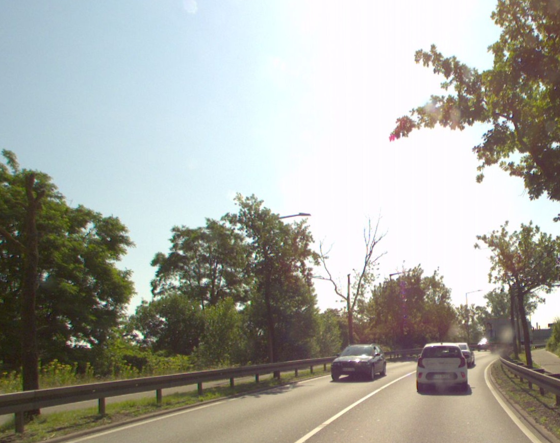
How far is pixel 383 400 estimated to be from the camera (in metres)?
12.0

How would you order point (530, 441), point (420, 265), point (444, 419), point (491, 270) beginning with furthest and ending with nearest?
1. point (420, 265)
2. point (491, 270)
3. point (444, 419)
4. point (530, 441)

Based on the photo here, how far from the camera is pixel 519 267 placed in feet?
56.8

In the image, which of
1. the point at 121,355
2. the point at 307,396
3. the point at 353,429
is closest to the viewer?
the point at 353,429

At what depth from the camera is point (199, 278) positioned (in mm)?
50532

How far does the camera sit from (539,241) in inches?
673

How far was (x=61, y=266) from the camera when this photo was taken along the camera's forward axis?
87.0 feet

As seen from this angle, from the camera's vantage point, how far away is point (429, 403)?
35.2 ft

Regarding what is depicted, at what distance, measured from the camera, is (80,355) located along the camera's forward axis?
83.3 feet

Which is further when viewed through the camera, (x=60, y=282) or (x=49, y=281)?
(x=49, y=281)

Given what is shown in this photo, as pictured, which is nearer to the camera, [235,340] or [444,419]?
[444,419]

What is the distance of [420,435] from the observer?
23.3 feet

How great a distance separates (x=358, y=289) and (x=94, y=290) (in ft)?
49.3

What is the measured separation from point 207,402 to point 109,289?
58.1 feet

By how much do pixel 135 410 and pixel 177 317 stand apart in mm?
25748

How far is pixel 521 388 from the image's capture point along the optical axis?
471 inches

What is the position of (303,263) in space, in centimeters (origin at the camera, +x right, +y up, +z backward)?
(120, -186, -2358)

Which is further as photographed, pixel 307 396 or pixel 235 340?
pixel 235 340

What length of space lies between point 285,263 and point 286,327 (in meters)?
15.2

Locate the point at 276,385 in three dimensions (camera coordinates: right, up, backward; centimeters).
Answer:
(-13, -558, -1718)

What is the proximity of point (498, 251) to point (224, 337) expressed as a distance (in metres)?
17.6

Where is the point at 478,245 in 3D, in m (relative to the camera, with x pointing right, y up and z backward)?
(7.40, -0.71, -17.75)

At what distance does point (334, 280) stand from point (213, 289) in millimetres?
18916
